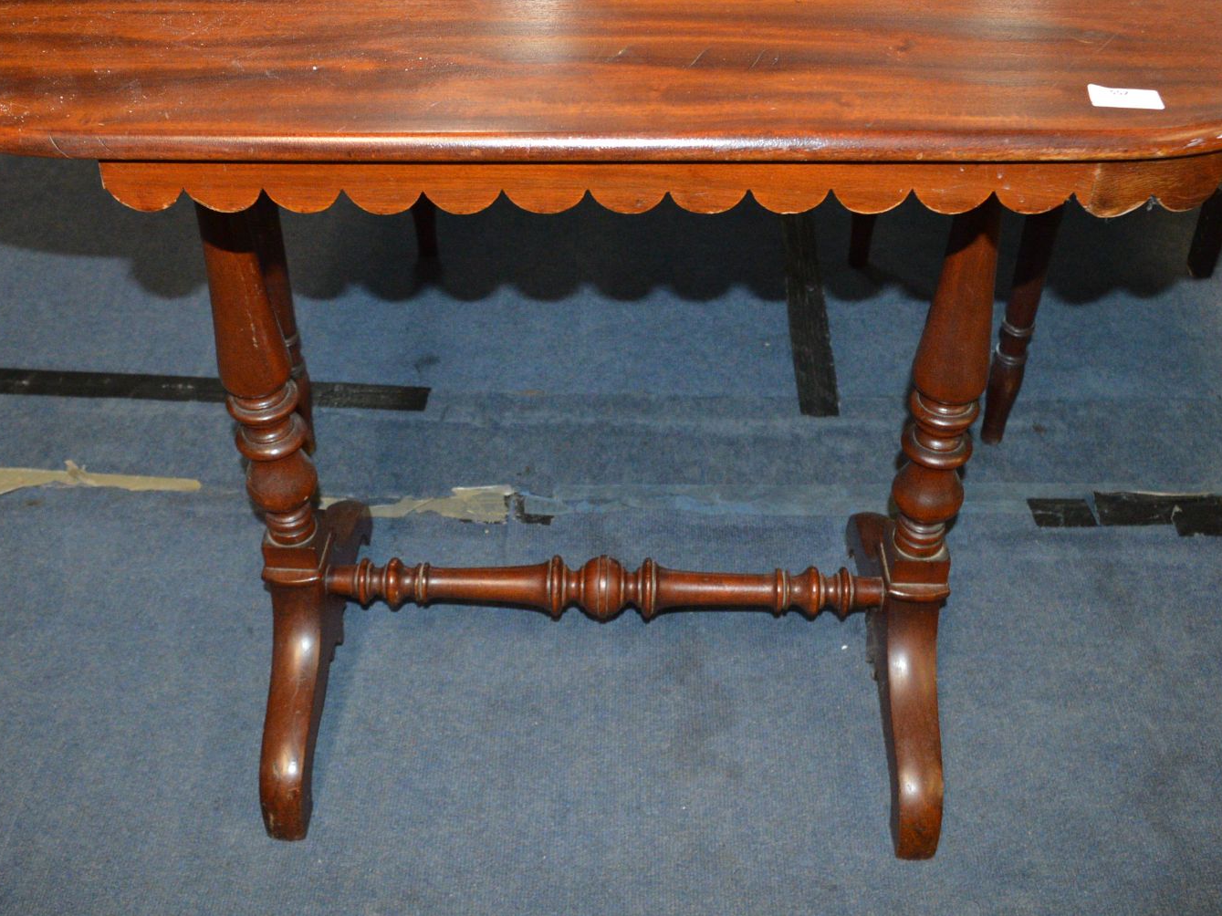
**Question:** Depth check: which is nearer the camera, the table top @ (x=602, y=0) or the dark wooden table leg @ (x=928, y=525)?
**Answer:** the table top

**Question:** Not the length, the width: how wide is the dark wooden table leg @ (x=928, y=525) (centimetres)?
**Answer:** 6.7 centimetres

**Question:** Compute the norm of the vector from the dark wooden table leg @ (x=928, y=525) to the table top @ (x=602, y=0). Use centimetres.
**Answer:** 49.0 centimetres

